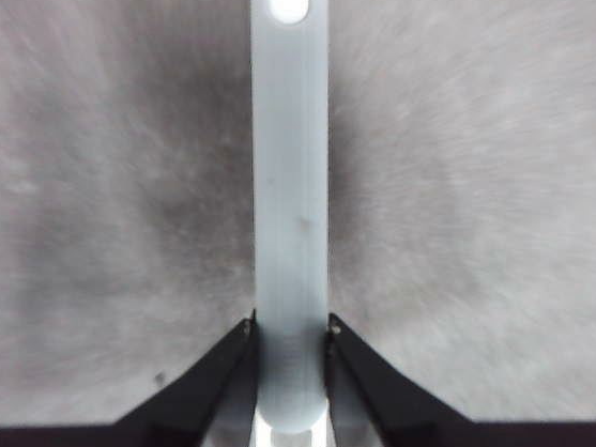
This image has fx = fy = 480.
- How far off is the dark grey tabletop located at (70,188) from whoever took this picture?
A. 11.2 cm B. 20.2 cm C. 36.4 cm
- B.
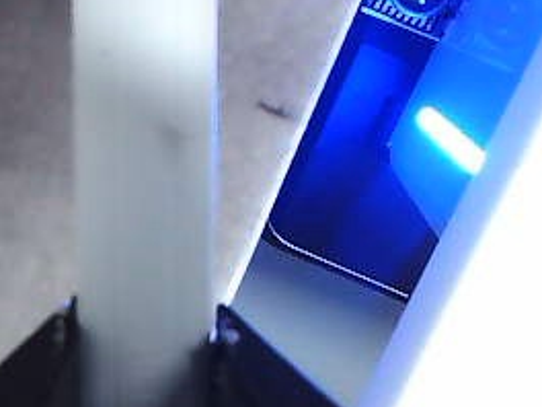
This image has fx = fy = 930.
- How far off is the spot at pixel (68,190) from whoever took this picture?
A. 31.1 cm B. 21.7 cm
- B.
